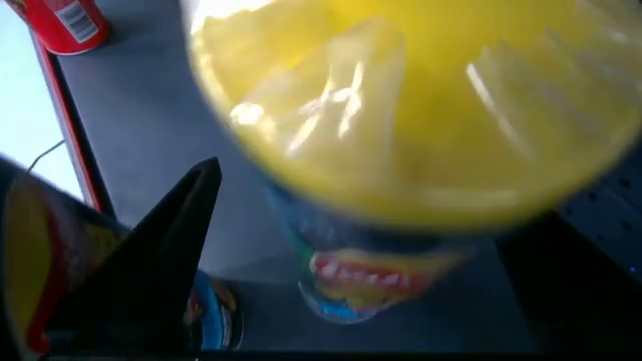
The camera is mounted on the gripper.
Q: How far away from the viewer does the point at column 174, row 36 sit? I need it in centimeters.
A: 34.5 centimeters
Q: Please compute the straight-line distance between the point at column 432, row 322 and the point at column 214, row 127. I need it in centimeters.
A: 22.8 centimeters
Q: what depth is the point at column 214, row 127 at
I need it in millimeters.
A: 288 millimeters
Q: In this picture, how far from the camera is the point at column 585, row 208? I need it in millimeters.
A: 223 millimeters
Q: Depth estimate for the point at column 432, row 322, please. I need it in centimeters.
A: 21.2 centimeters
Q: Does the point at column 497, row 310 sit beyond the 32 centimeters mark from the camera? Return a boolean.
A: false
